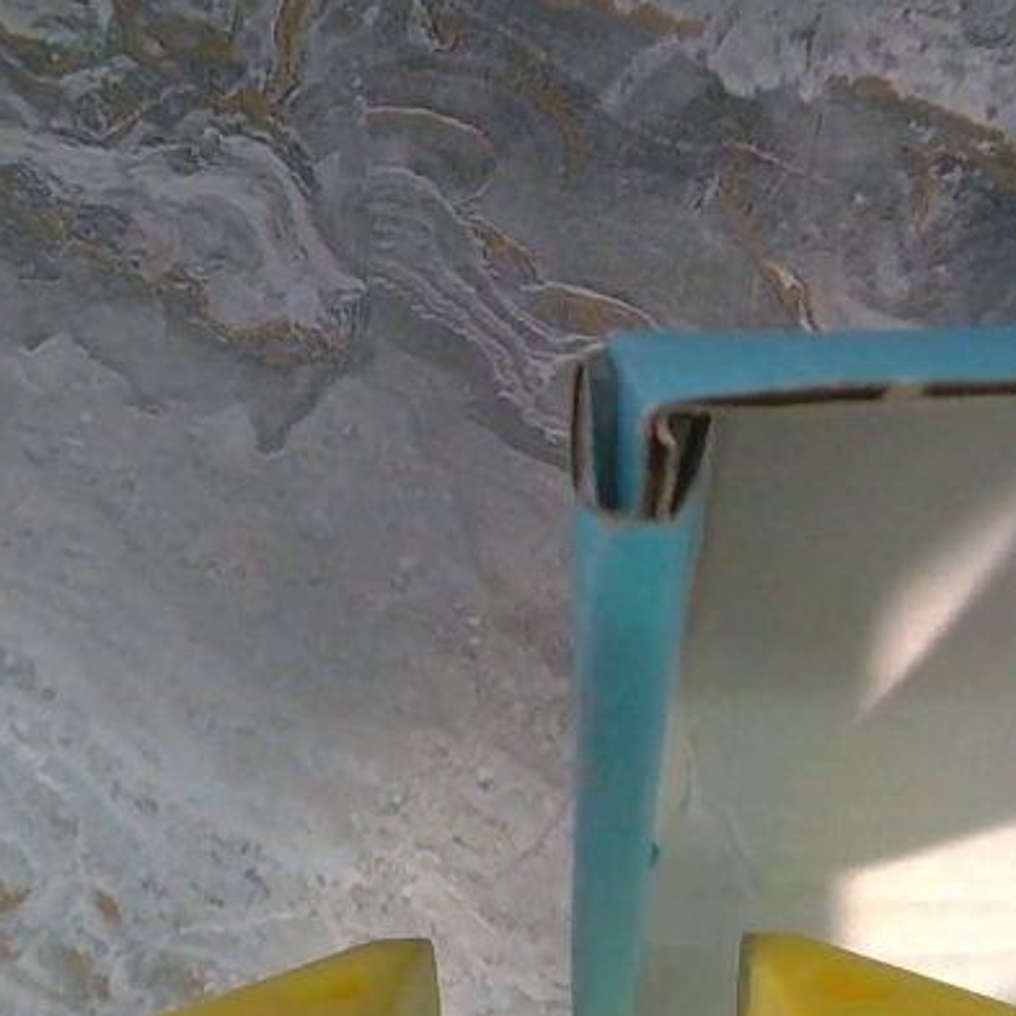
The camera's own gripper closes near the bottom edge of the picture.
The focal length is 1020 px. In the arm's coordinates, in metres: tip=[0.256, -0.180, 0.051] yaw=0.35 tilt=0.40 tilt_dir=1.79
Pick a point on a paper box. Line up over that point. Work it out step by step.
Paper box: at (983, 629)
Spot straight below the gripper: (569, 881)
Offset right in the picture ≈ 0.050 m
Offset up in the picture ≈ 0.032 m
Picture right, in the arm's axes = (cos(yaw), sin(yaw)) = (cos(0.35), sin(0.35)) = (0.939, 0.343)
Picture up, in the arm's axes = (-sin(yaw), cos(yaw)) = (-0.343, 0.939)
Move = offset right * picture right + offset up * picture up = 0.050 * (0.939, 0.343) + 0.032 * (-0.343, 0.939) = (0.036, 0.047) m
Goal = tip + move = (0.256, -0.180) + (0.036, 0.047) = (0.292, -0.133) m
Distance to move = sqrt(0.036^2 + 0.047^2) = 0.059 m
Already lined up (within 0.02 m)? 0.059 >= 0.02, so no
